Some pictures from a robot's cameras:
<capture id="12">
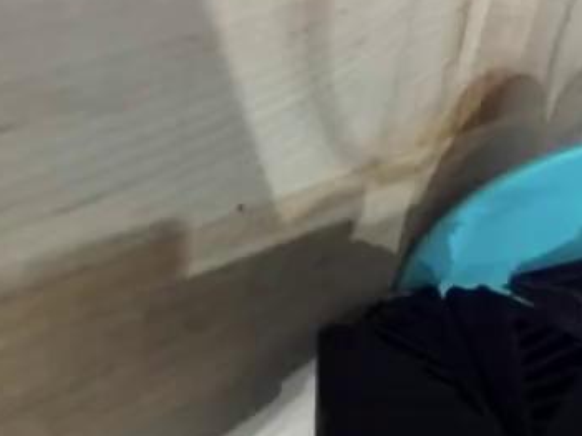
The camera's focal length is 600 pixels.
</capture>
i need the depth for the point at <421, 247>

0.188 m

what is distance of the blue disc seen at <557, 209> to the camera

0.191 m

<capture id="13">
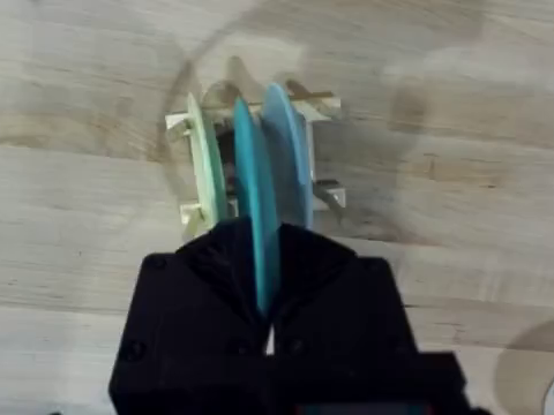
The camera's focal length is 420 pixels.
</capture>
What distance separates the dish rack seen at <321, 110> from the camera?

0.305 m

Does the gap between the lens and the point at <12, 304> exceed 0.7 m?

nope

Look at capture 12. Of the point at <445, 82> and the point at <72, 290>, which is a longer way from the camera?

the point at <445, 82>

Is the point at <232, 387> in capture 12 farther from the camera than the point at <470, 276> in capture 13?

nope

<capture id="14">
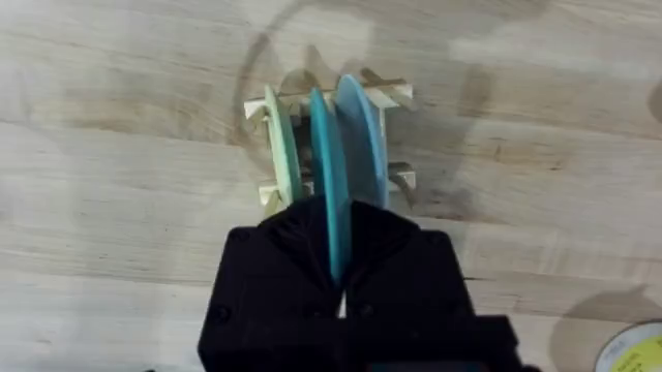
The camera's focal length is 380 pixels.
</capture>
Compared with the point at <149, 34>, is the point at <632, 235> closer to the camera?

nope

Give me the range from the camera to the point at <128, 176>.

0.309 m

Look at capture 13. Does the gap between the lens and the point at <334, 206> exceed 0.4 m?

nope

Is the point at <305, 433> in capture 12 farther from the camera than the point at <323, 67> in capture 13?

nope

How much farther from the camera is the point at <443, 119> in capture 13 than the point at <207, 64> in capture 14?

0.043 m

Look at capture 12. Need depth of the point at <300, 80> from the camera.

0.118 m

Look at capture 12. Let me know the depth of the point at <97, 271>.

0.101 m

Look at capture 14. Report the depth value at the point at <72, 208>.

0.316 m

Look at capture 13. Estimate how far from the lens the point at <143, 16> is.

0.289 m

